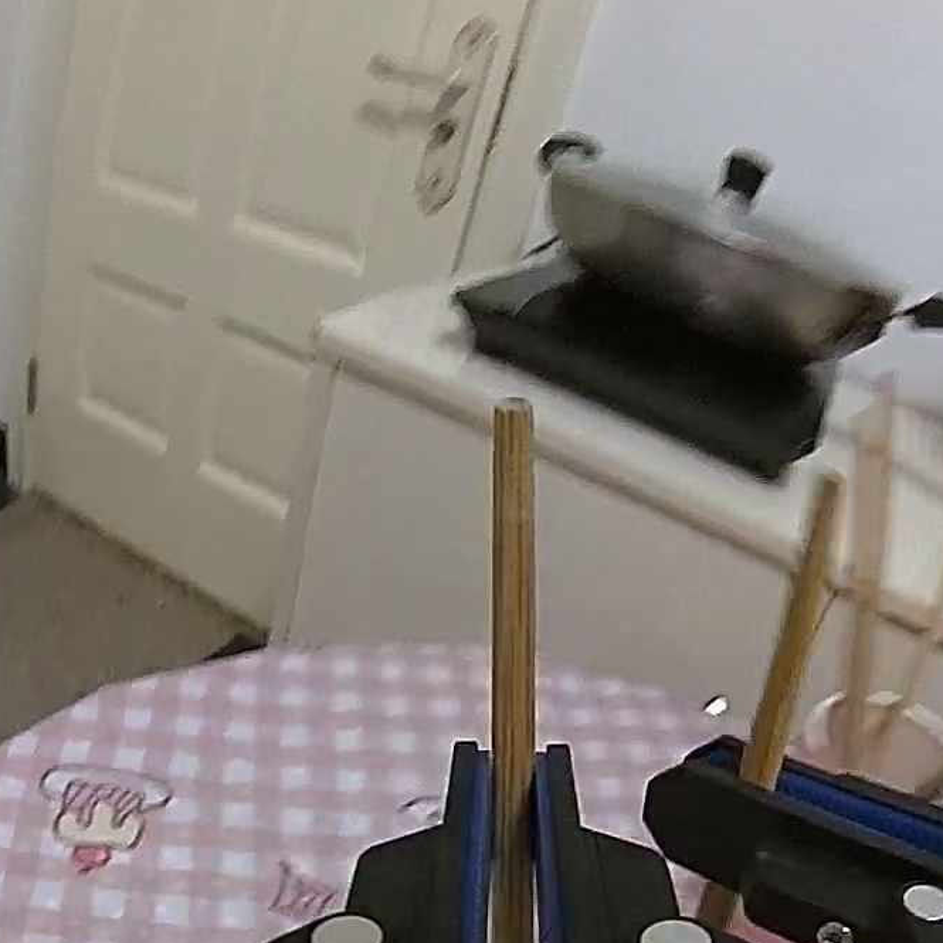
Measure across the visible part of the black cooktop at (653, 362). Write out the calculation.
Actual size ≈ 28.1 cm
Edges: (472, 284), (819, 435)
Size in the image = sqrt((819 - 472)^2 + (435 - 284)^2) = 378 px
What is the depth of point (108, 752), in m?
0.34
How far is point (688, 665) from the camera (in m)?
0.60
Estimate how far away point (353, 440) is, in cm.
63.2
